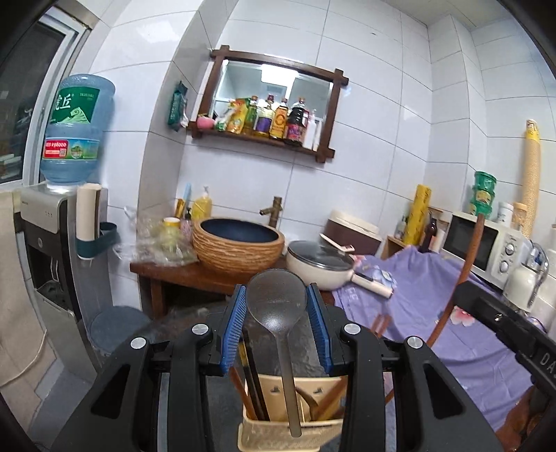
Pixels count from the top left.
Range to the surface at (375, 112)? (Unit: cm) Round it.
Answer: 104 centimeters
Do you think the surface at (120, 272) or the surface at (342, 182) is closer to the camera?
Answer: the surface at (120, 272)
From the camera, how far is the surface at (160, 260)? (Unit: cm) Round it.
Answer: 72 centimeters
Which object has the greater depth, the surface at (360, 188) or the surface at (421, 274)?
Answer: the surface at (360, 188)
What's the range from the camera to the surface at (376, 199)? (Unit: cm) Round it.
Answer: 118 centimeters
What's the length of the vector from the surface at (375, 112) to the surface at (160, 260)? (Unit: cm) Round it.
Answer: 136 centimeters
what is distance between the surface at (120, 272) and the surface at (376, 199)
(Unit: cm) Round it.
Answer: 140 centimeters
